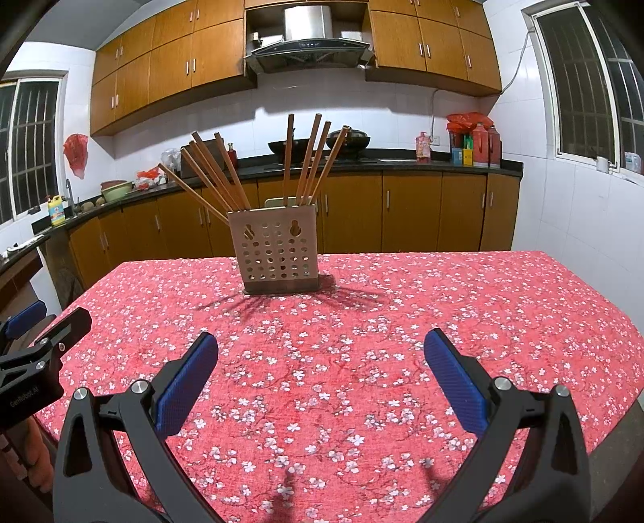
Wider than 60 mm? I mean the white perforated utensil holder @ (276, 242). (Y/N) Y.
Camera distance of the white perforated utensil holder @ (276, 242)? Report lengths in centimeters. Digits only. 36.9
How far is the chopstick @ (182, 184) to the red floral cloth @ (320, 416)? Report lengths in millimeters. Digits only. 340
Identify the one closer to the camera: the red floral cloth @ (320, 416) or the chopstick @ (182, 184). red floral cloth
